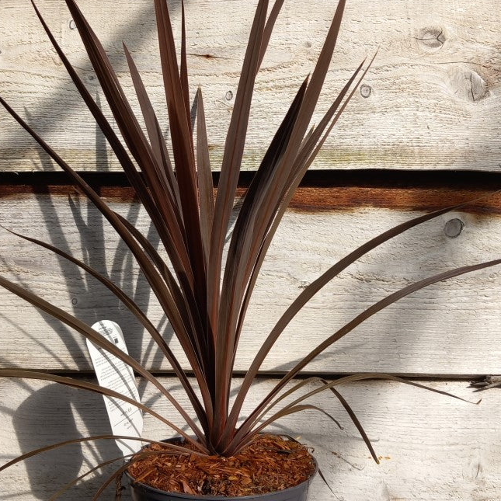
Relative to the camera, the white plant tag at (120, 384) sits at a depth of 96.0 centimetres.
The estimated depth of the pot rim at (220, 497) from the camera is 78.8 centimetres.
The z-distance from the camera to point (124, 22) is 104.1 centimetres.
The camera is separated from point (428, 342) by 102.2 centimetres.
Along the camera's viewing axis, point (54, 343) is 104.2 centimetres out.
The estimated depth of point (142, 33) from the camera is 104.0 centimetres.
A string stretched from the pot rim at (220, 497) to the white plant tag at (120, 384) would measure 20.7 centimetres.
